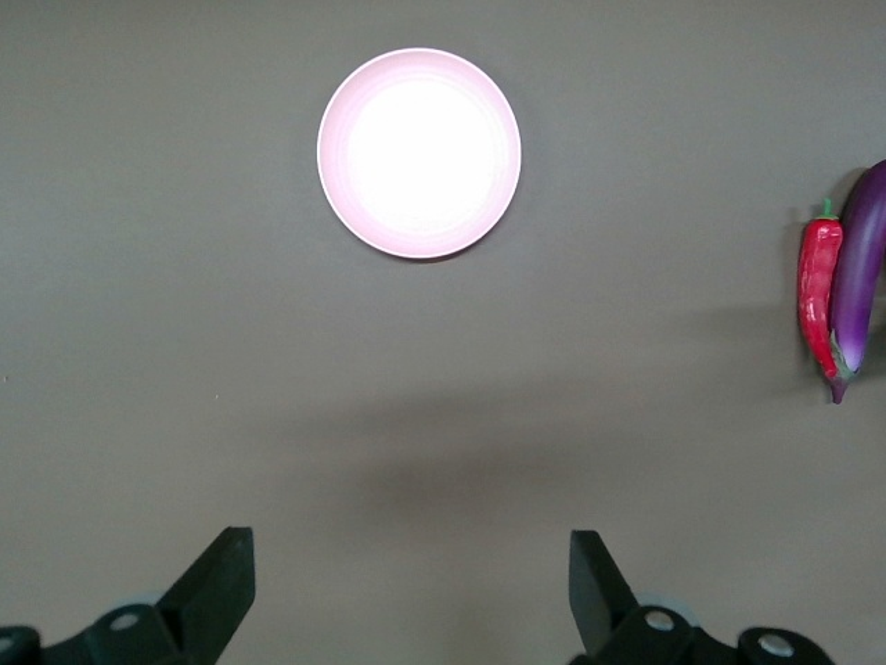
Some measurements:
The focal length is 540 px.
To centre the eggplant in view, should the wrist camera pan right or left?
(A) right (B) left
-> A
If you read the photo like a line of Hebrew text, does the eggplant come after or before the middle?
(A) after (B) before
-> B
